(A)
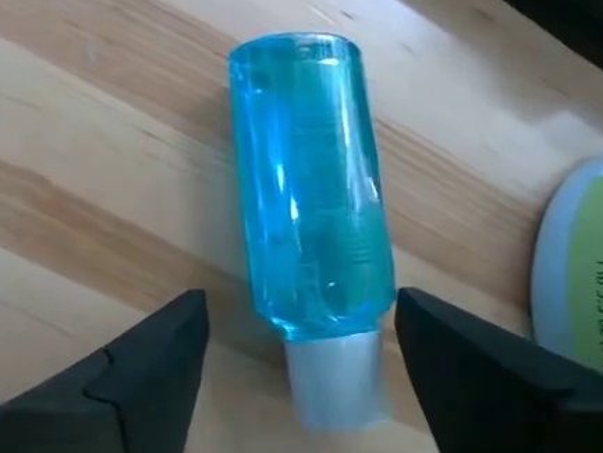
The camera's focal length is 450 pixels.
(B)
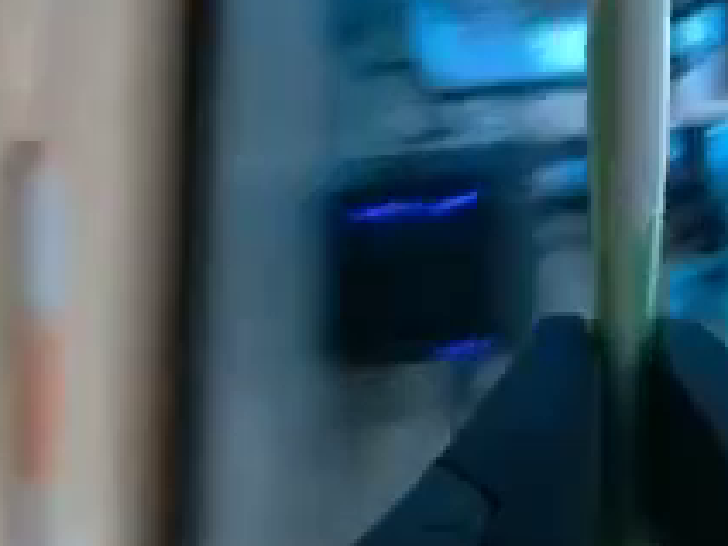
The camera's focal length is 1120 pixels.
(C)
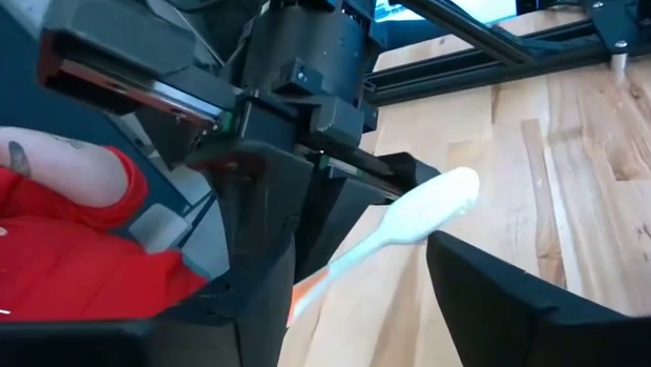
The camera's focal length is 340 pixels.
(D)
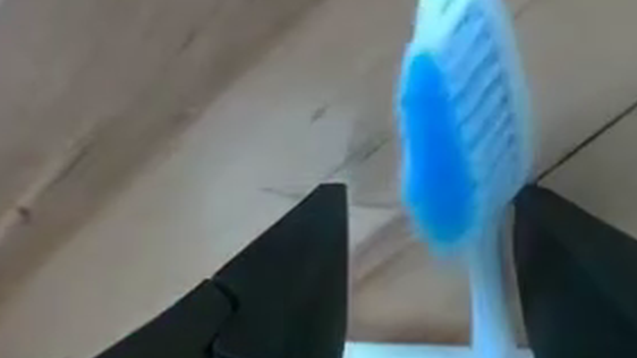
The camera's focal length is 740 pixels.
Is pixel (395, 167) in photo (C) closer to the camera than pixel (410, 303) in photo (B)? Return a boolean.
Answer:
True
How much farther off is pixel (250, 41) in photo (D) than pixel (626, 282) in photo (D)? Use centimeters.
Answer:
5.4 centimetres.
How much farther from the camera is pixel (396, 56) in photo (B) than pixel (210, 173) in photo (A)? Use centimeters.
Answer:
369.7 centimetres.
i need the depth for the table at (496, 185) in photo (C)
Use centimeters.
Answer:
30.4 centimetres.
